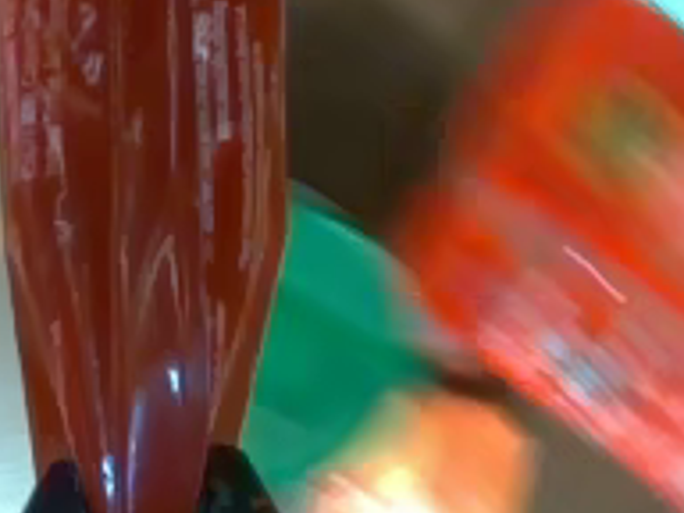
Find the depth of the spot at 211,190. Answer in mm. Close to 87 mm.
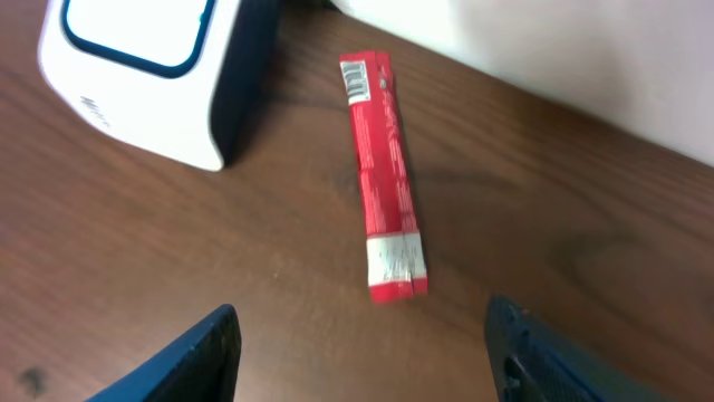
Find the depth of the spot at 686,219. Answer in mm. Close to 220 mm.
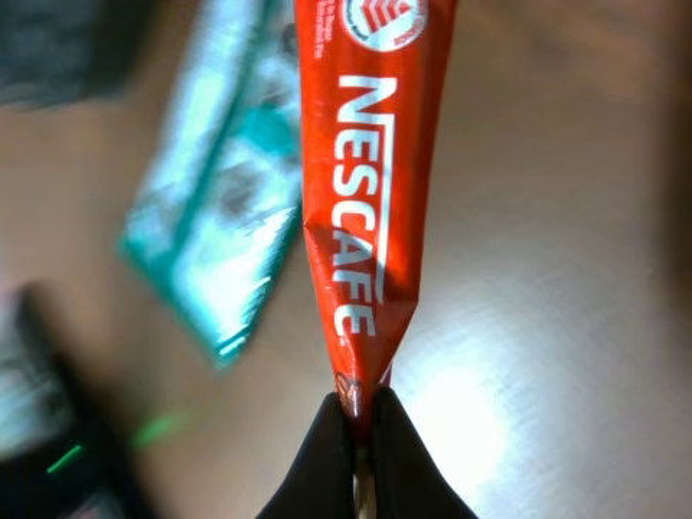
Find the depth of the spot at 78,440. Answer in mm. Close to 370 mm.
